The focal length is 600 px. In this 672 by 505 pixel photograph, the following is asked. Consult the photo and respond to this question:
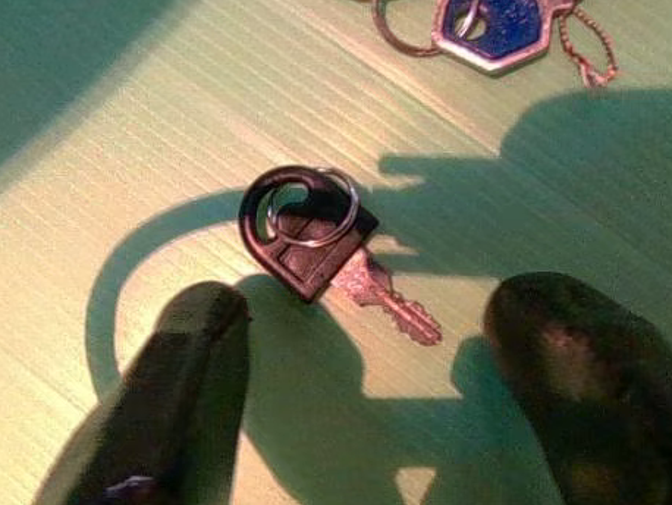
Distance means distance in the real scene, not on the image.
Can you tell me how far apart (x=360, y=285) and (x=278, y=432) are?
1.28 inches

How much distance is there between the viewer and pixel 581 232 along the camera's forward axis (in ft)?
0.38

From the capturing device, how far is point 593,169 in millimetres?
116

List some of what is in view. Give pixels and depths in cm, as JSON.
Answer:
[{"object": "black-headed key", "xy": [311, 241], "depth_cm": 11.4}]

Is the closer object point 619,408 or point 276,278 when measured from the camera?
point 619,408

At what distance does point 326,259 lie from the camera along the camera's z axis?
0.11 m

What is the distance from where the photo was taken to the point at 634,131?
0.378 ft

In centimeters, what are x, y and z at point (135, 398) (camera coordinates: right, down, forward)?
(-2.4, 1.7, 6.9)

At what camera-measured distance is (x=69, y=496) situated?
6.1 cm

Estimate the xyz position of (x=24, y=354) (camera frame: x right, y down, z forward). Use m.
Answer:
(-0.065, 0.021, 0.122)

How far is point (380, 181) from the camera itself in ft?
0.39

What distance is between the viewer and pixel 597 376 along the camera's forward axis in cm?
7.3

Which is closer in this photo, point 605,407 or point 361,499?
point 605,407

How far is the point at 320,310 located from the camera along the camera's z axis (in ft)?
0.38

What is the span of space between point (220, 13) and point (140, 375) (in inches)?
3.22

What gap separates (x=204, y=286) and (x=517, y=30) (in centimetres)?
7.7
